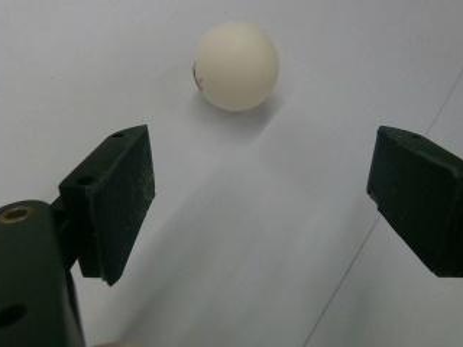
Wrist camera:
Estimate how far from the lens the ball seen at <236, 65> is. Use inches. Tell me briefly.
The ball seen at <236, 65> lies at roughly 5.1in from the camera.
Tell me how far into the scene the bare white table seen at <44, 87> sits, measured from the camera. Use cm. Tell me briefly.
The bare white table seen at <44, 87> lies at roughly 15.4cm from the camera.
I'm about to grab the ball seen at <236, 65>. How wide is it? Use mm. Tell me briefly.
For the ball seen at <236, 65>, the width is 37mm.
